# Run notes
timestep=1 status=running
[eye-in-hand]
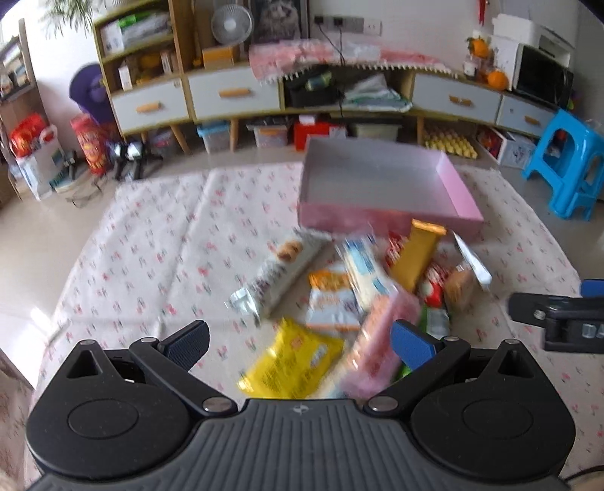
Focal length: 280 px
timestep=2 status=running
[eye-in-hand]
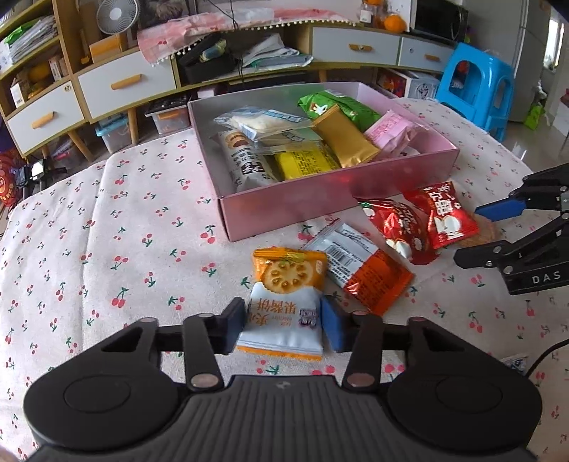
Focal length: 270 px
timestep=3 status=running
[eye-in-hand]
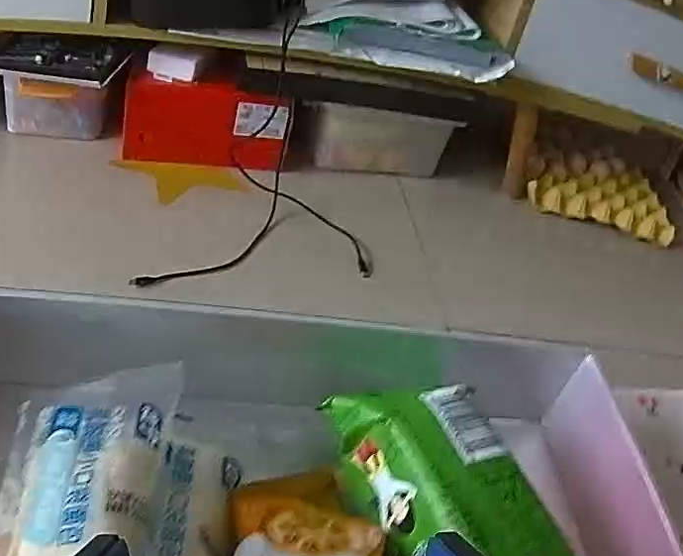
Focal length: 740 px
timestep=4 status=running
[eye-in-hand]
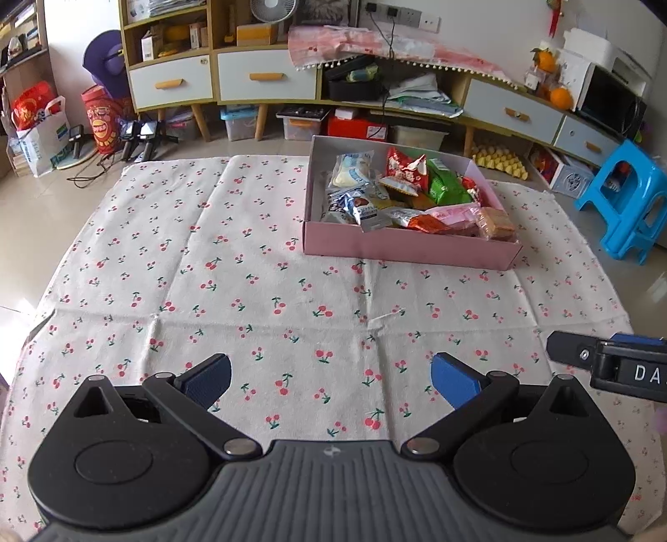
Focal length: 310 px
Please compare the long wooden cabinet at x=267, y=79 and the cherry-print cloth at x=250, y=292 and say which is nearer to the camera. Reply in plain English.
The cherry-print cloth, I think.
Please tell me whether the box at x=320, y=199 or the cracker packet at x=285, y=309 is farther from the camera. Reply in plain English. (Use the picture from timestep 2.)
The box, I'd say.
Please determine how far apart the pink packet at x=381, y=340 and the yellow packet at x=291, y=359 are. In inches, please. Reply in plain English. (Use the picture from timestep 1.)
3.0 inches
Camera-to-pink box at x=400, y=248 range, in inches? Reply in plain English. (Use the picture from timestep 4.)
12.2 inches.
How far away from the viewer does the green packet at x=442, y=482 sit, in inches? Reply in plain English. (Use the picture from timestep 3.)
It's roughly 8.5 inches from the lens.
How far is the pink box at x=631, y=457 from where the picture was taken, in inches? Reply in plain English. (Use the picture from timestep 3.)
It's about 10.0 inches away.
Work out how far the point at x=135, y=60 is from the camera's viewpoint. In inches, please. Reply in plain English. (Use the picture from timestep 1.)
33.6 inches from the camera.
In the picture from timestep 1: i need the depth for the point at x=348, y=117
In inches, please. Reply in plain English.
It's about 41.2 inches away.
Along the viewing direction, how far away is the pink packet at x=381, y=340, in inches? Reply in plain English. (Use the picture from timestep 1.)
7.9 inches or so.
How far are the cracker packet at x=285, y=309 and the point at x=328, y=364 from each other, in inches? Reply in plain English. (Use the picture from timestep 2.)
Roughly 1.6 inches in a straight line.
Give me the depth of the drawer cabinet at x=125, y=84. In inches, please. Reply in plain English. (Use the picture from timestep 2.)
Roughly 27.4 inches.
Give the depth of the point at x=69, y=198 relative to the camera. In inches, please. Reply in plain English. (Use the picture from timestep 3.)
It's 34.6 inches away.
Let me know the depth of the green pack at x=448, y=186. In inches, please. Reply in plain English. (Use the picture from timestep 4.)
It's 14.0 inches away.
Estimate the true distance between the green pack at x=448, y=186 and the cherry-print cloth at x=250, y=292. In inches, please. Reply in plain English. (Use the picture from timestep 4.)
They're about 10.5 inches apart.
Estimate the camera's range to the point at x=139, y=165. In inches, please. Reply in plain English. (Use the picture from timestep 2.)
I'd estimate 10.6 inches.
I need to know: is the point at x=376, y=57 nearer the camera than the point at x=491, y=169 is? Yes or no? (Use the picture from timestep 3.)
Yes.
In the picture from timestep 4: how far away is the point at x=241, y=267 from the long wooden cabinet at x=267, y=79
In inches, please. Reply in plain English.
approx 36.4 inches
